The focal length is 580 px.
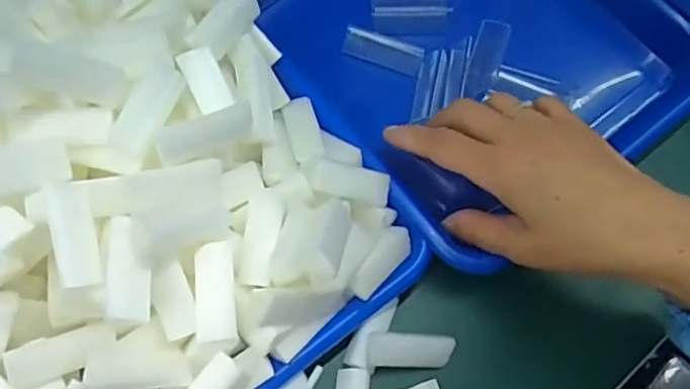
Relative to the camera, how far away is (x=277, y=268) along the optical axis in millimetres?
266

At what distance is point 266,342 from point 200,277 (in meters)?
0.044

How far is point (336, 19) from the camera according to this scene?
0.410 m

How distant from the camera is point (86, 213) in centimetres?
25.6

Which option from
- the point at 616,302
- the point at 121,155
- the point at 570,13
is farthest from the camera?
the point at 570,13

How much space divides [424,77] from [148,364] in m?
0.243

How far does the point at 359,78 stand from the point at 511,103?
4.18 inches

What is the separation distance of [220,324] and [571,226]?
6.67 inches

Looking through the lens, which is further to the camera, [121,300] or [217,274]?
[217,274]

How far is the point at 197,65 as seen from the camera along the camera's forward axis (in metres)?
0.287

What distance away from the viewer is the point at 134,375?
258 mm

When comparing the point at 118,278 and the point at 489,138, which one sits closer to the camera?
the point at 118,278

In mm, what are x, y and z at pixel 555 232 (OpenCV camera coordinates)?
(101, 18, 278)

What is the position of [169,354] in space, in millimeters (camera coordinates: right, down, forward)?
(-83, 75, 274)

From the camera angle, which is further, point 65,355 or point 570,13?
point 570,13

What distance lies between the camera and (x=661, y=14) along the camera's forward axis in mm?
402

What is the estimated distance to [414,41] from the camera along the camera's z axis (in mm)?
405

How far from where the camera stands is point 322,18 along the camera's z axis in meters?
0.410

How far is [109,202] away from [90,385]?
79mm

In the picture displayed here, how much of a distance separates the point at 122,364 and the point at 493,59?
0.284 meters

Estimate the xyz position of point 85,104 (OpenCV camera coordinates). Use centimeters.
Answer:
(-12.2, -4.2, 27.2)

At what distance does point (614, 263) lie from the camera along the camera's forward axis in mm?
264

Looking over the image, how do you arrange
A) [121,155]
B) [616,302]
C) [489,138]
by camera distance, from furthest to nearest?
1. [616,302]
2. [489,138]
3. [121,155]
